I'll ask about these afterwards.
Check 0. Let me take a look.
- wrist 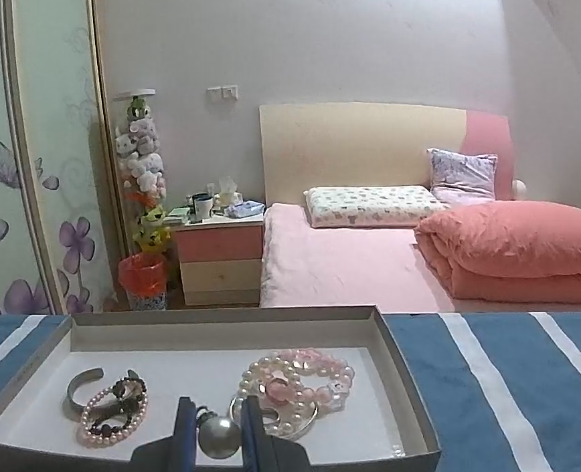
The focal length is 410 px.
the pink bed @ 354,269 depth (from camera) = 4.4 feet
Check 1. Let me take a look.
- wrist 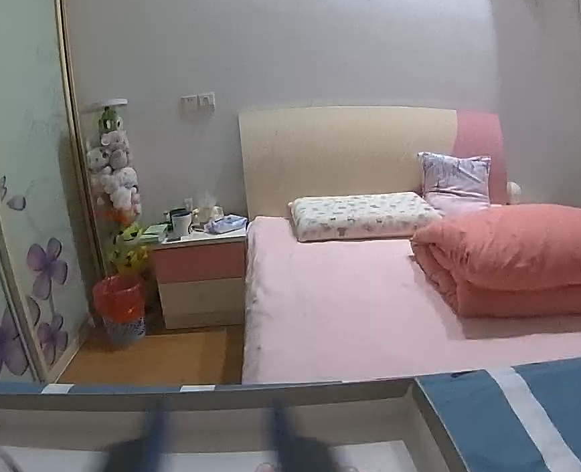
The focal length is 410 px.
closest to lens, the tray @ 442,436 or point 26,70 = the tray @ 442,436
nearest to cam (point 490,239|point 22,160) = point 490,239
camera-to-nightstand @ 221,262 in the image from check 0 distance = 6.4 feet
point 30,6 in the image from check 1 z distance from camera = 4.6 feet
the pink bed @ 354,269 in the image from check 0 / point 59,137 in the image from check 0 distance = 4.4 feet
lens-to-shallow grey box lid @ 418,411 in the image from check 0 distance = 0.8 feet
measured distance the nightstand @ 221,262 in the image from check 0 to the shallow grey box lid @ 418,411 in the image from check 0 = 5.8 feet
